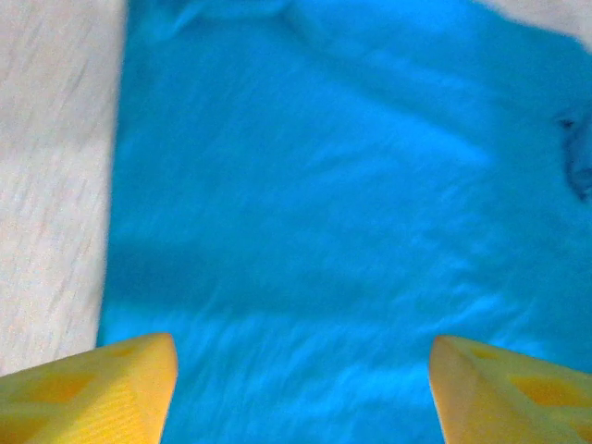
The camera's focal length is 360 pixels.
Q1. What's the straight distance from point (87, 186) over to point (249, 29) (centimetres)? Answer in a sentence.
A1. The segment joining point (87, 186) and point (249, 29) has a length of 13.7 cm.

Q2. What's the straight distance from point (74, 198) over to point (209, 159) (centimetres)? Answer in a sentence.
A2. The segment joining point (74, 198) and point (209, 159) has a length of 7.5 cm.

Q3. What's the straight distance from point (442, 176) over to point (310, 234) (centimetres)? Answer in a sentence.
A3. The segment joining point (442, 176) and point (310, 234) has a length of 12.5 cm.

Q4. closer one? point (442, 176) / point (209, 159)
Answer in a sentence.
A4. Comparing how far point (442, 176) and point (209, 159) are from the camera, the nearer is point (209, 159).

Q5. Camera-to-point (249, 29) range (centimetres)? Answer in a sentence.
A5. Point (249, 29) has a depth from the camera of 22.7 cm.

